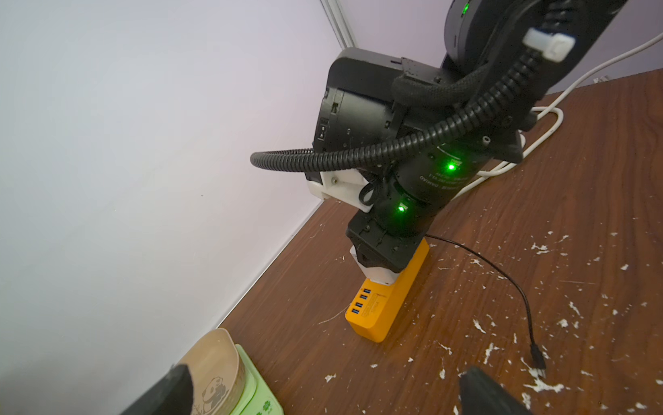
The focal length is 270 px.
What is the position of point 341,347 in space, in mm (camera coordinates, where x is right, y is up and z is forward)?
(13, -176, 358)

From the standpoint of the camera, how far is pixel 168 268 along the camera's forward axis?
510 millimetres

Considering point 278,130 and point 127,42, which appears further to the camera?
point 278,130

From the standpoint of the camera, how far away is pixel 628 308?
24.6cm

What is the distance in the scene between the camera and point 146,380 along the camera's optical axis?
1.621 ft

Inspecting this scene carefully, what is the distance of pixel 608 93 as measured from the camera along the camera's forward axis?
46.4 centimetres

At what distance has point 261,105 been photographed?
61.1cm

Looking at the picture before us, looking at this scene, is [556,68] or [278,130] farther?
[278,130]

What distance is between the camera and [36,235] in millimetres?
392

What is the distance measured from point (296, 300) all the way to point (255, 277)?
188mm

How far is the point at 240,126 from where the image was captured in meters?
0.583

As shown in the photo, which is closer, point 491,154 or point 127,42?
point 491,154

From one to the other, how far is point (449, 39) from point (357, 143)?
0.082 m

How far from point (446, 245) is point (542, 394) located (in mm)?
194

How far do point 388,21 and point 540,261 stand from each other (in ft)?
1.927

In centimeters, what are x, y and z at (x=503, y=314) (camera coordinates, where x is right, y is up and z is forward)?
(18.4, -10.7, 29.2)

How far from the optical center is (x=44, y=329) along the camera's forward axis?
40.3cm
